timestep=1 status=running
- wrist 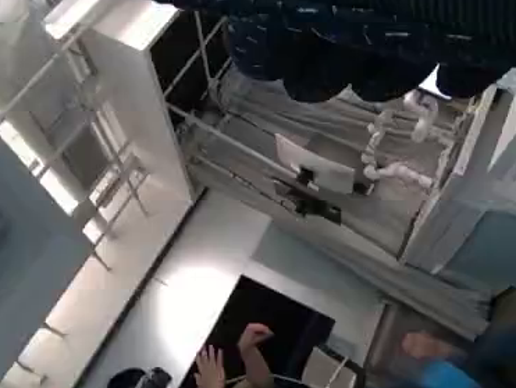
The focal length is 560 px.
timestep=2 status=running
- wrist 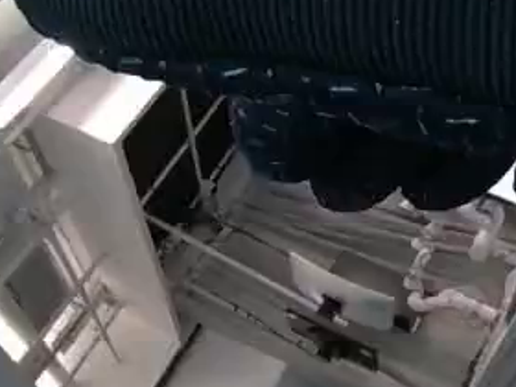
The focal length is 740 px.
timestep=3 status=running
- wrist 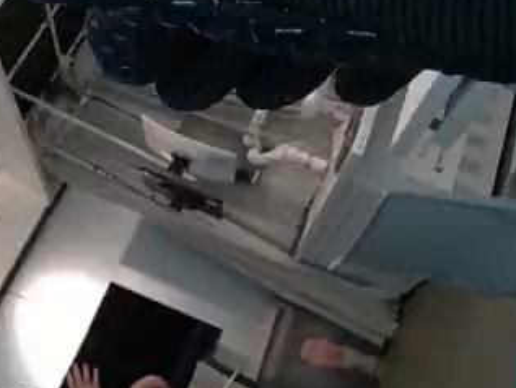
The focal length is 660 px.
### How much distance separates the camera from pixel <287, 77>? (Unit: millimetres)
137 mm

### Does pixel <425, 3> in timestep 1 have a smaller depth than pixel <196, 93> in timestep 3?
yes

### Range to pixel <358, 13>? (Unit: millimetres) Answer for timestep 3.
73 mm

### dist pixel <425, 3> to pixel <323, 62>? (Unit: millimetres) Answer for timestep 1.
59 mm

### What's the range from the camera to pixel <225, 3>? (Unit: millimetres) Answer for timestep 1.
89 mm

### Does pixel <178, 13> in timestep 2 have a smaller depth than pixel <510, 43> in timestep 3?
no

